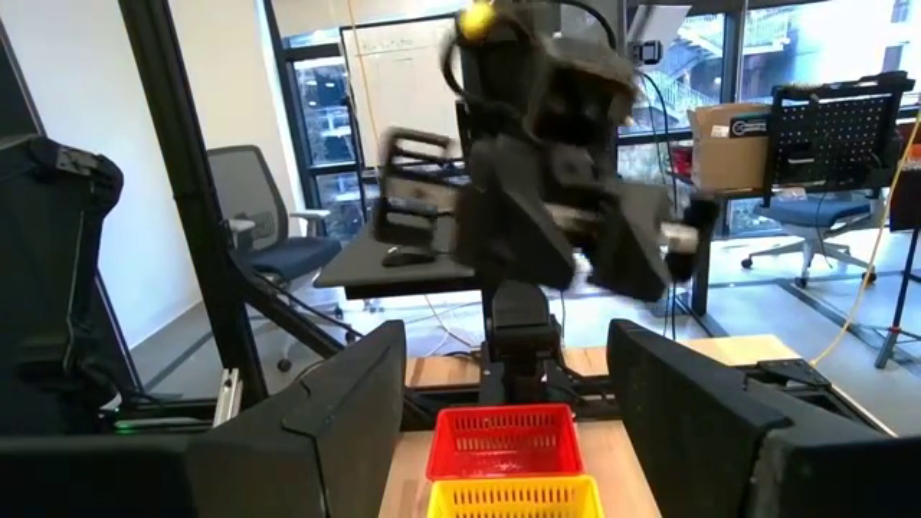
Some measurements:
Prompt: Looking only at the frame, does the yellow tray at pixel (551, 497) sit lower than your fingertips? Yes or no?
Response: Yes

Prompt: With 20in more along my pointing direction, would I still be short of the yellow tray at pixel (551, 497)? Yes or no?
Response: No

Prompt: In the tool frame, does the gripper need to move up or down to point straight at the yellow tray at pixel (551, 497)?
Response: down

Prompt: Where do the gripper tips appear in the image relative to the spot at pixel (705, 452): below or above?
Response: Above

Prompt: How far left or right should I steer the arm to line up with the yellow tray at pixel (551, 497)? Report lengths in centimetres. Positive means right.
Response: 6.7

